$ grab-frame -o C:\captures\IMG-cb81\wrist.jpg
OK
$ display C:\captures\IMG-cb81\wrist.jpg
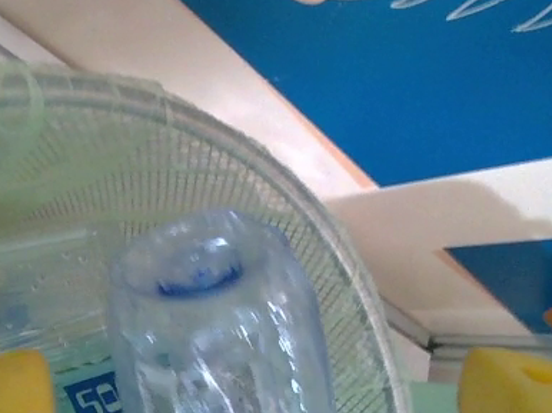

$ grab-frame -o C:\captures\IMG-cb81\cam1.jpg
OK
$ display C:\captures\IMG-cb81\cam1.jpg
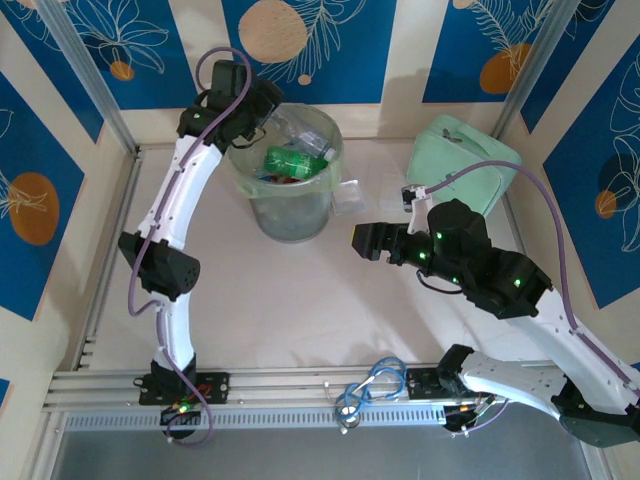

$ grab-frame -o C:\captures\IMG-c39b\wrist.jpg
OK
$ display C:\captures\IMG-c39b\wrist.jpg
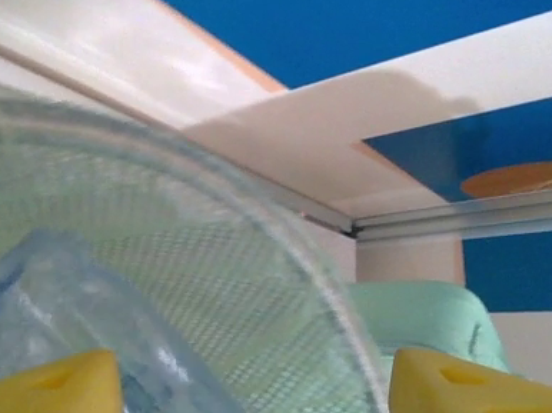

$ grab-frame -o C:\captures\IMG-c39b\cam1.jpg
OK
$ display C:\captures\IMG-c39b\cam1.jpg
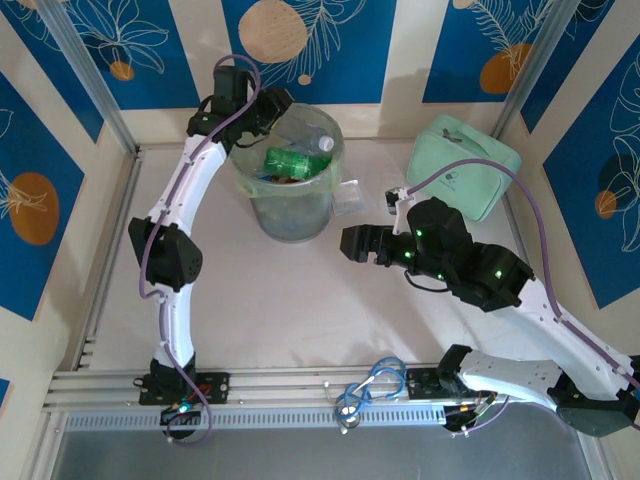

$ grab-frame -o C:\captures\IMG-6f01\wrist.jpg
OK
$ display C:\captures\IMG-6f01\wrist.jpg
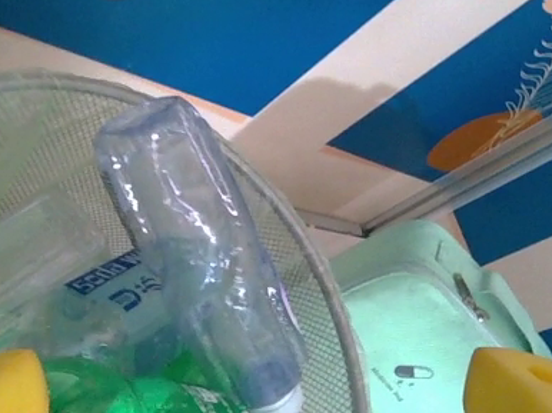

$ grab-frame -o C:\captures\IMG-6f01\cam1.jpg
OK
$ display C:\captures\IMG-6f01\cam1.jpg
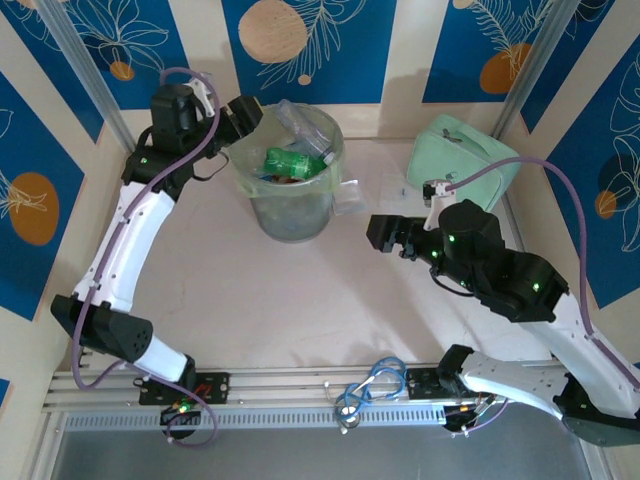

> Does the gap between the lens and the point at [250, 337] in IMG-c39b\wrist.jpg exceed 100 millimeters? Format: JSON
{"result": true}
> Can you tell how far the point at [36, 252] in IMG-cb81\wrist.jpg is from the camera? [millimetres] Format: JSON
{"result_mm": 221}
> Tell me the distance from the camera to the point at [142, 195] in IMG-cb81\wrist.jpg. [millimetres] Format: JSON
{"result_mm": 203}
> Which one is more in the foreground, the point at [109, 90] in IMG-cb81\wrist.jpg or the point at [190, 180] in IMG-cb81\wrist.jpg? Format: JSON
{"result": "point at [109, 90] in IMG-cb81\\wrist.jpg"}
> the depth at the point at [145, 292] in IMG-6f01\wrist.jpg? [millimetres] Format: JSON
{"result_mm": 285}
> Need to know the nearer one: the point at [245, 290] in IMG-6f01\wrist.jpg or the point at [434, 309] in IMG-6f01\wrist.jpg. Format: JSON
{"result": "point at [245, 290] in IMG-6f01\\wrist.jpg"}
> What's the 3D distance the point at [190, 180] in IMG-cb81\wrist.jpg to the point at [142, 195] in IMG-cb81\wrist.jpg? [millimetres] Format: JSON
{"result_mm": 22}
